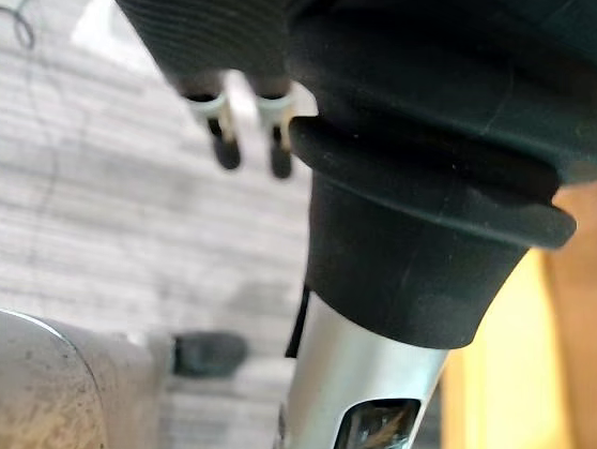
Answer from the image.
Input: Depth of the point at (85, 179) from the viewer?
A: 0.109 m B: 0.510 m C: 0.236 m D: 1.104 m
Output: B
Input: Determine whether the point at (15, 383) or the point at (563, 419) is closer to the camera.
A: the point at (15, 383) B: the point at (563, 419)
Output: A
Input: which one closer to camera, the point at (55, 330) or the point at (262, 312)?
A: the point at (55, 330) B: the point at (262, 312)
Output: A
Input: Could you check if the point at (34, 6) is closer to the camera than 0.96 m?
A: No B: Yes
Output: B
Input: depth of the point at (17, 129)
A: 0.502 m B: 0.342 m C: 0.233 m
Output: A
